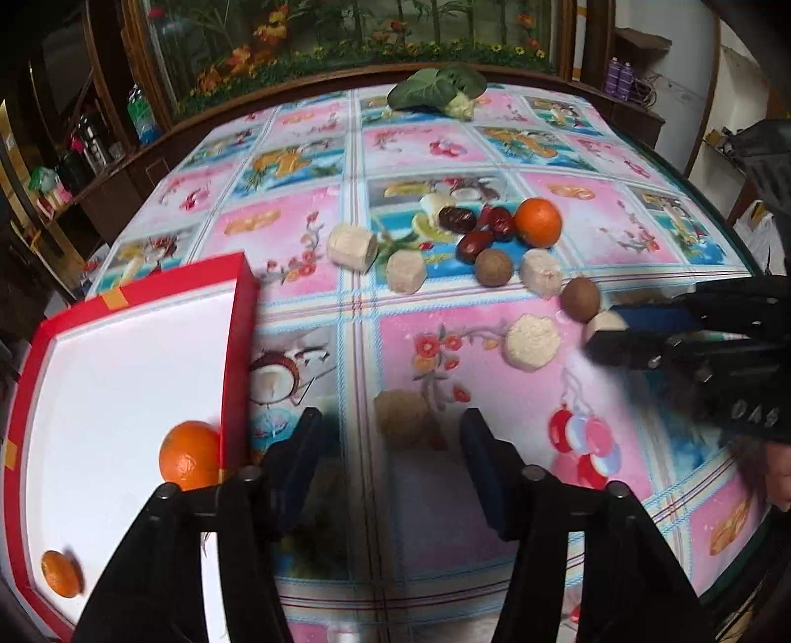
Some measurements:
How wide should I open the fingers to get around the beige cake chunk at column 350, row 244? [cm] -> 2.9 cm
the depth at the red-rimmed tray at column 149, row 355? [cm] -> 15.0 cm
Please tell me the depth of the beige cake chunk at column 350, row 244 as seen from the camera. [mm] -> 166 mm
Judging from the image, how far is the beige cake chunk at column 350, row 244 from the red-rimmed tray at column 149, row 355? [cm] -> 14.8 cm
